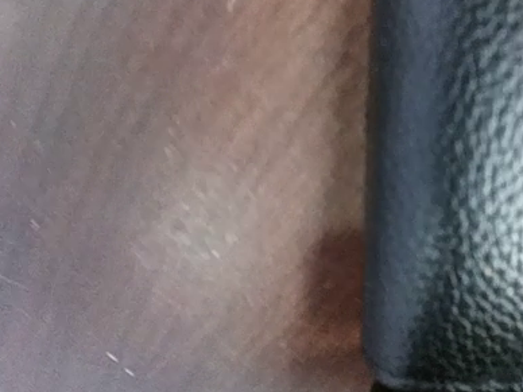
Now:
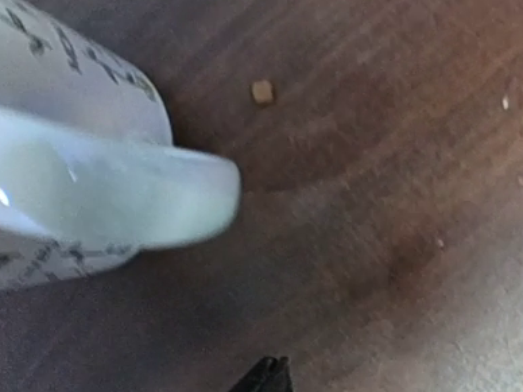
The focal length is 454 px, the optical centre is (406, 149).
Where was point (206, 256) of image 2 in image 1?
out of view
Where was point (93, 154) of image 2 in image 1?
moved
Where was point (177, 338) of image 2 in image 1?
out of view
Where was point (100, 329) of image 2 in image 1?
out of view
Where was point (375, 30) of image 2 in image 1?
out of view
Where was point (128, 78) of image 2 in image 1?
out of view
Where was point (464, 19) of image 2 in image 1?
out of view
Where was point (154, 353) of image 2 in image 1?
out of view
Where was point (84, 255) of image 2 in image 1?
out of view
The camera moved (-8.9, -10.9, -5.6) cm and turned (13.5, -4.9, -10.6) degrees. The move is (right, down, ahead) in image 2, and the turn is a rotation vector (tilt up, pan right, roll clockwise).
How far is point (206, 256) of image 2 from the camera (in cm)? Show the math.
In image 1: out of view, so can't triangulate
Estimated depth ≈ 15.4 cm
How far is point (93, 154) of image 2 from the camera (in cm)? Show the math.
In image 1: it moved, so can't triangulate
Estimated depth ≈ 6.2 cm
